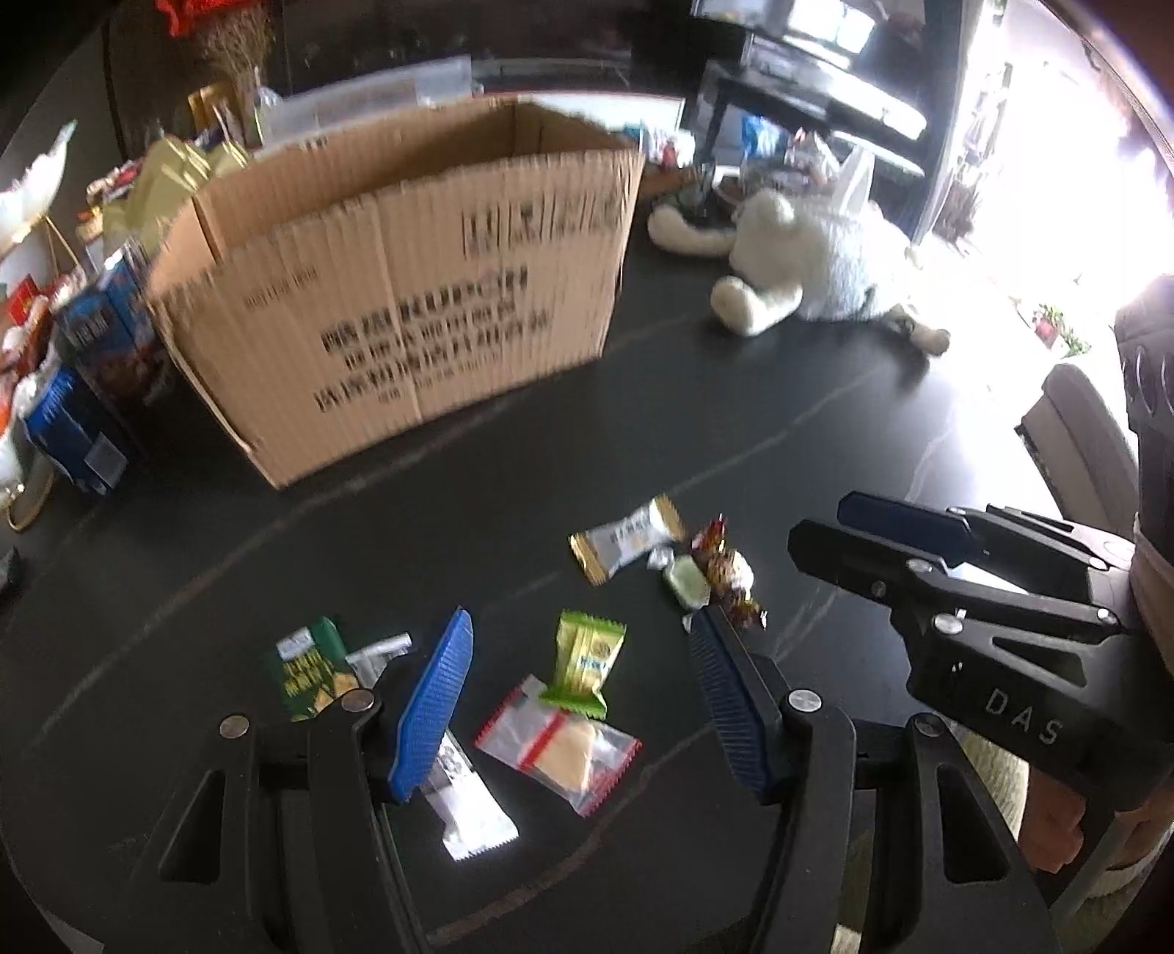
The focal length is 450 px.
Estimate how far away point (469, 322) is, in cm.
21.0
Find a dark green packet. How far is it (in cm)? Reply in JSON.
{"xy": [312, 668], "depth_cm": 17.6}
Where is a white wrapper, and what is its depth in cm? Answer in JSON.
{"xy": [470, 815], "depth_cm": 15.4}
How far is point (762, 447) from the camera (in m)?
0.280
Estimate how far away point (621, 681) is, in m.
0.203
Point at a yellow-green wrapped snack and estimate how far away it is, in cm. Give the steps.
Location: (588, 661)
Edges: (554, 658), (611, 671)
Size in the image = sqrt((611 - 554)^2 + (671 - 658)^2) = 58 px
Physical size: about 2.7 cm
Depth = focal length * physical size / size in the image = 450 * 2.7 / 58 = 20.9 cm
